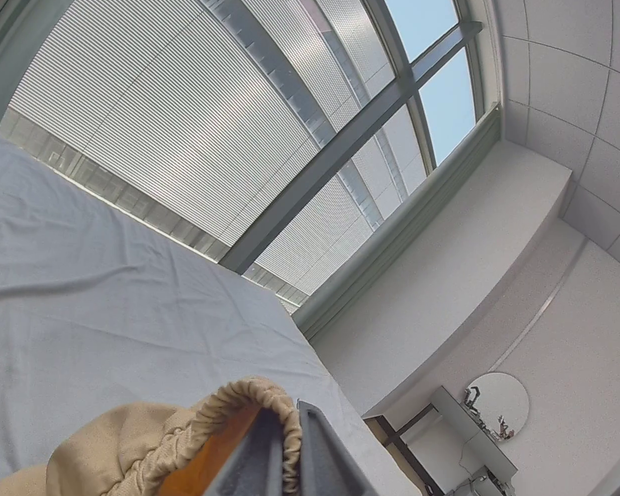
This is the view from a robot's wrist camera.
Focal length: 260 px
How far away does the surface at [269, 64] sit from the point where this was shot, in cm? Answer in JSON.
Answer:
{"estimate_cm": 106.1}
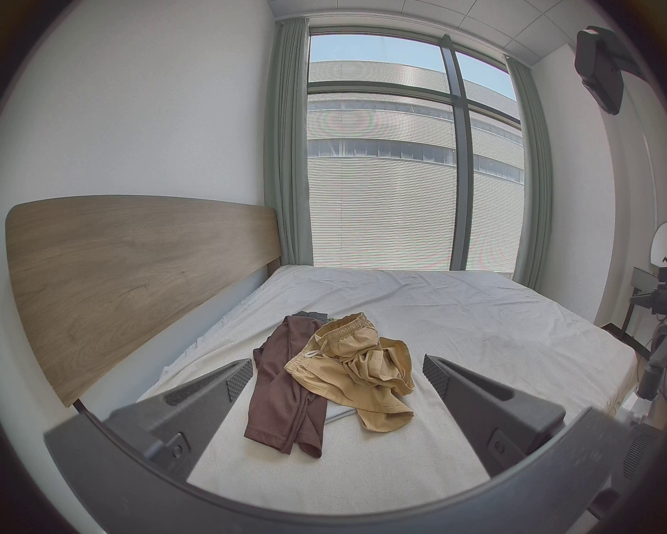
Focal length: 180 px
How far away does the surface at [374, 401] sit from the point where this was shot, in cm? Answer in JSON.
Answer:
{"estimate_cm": 33.3}
